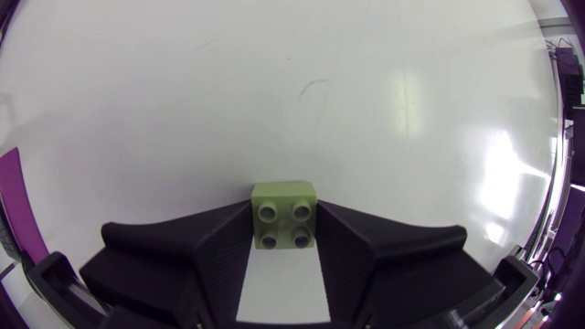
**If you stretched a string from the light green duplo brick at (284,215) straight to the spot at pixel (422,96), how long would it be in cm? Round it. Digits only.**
12

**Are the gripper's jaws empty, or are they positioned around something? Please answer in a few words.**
Positioned around something

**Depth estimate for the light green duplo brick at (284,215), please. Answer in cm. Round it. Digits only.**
9

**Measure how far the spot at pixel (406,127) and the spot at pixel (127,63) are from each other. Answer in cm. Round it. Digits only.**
18

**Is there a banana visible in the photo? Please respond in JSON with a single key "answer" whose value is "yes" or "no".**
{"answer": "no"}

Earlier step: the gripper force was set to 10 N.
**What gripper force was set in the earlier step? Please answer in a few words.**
10 N

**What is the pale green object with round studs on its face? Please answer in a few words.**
A toy building brick

